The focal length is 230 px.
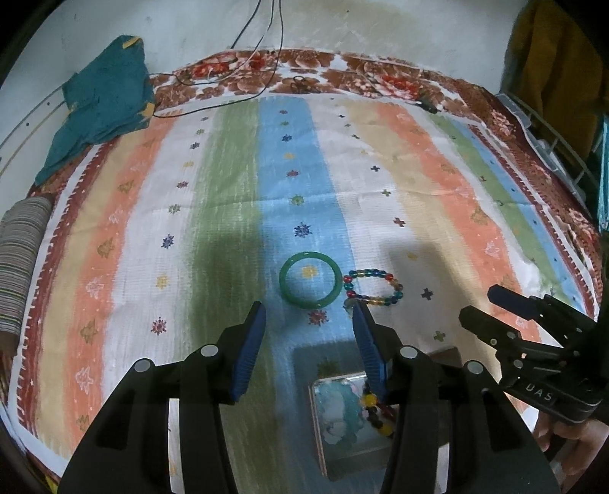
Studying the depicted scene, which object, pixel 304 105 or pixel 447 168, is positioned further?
pixel 304 105

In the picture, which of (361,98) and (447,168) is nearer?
(447,168)

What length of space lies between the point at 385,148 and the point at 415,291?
0.309 meters

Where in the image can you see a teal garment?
[102,110]

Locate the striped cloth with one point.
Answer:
(228,212)

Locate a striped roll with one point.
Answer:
[21,262]

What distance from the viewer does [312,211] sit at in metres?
0.326

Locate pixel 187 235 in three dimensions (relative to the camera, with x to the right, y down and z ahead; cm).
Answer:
(-16.5, -2.1, 28.8)

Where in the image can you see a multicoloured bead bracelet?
(375, 287)

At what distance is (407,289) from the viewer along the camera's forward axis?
10.72 inches

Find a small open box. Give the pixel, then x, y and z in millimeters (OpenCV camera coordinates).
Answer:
(344, 418), at (36, 166, 187)

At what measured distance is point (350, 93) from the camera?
58.3 centimetres

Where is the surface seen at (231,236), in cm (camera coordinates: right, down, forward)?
(-10.2, -1.9, 29.6)

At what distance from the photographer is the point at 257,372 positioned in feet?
0.682

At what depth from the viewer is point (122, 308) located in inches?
8.75

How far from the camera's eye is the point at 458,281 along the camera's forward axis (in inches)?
11.09

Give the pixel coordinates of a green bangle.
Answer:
[310,280]

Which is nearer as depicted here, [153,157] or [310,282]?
[310,282]

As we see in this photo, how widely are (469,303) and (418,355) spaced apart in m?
0.267

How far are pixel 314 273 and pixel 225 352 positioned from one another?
20.4 cm

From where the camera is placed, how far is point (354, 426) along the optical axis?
18.2 cm

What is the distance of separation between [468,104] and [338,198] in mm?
879

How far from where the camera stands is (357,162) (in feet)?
1.287
